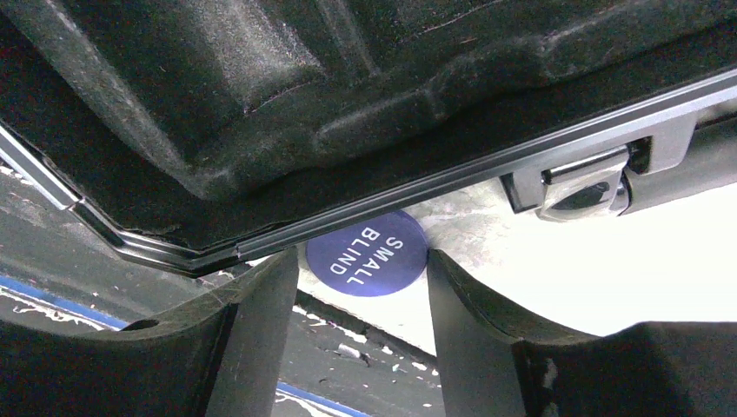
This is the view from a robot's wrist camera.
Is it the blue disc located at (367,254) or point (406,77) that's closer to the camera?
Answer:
point (406,77)
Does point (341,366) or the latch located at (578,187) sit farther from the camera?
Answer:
point (341,366)
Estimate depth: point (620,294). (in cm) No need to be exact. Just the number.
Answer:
16
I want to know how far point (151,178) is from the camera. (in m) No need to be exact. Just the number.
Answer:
0.08
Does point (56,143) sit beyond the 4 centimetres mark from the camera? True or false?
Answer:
true
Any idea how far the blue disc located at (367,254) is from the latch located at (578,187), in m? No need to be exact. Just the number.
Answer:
0.08
